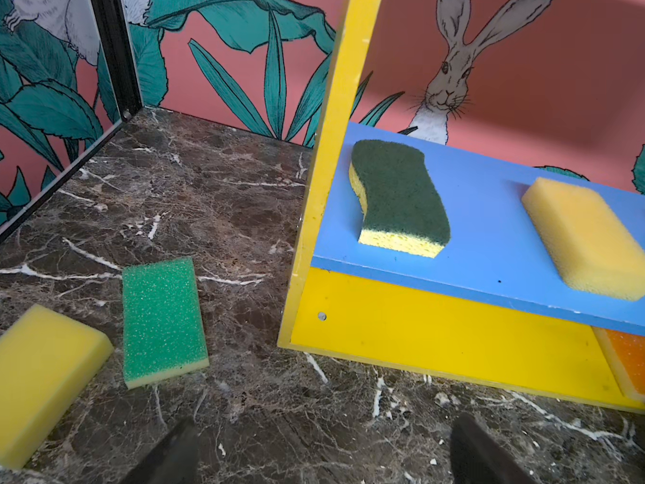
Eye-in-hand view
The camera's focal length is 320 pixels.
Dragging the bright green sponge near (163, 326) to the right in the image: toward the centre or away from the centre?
toward the centre
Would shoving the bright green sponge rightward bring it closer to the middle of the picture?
yes
